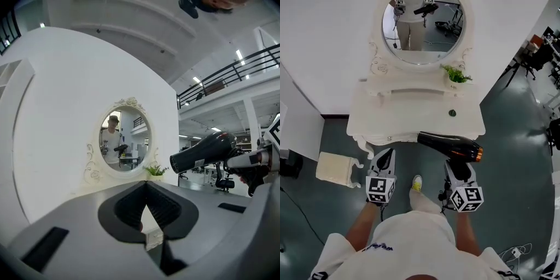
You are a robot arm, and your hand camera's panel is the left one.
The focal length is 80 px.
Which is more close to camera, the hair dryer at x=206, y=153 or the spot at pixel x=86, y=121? the hair dryer at x=206, y=153
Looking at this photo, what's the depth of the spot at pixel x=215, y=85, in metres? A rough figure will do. 1.86 m
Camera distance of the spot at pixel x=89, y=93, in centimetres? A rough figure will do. 59 cm
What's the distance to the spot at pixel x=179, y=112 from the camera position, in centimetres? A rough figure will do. 316 cm
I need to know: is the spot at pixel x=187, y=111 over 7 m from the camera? no
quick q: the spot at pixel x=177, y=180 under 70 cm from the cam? no
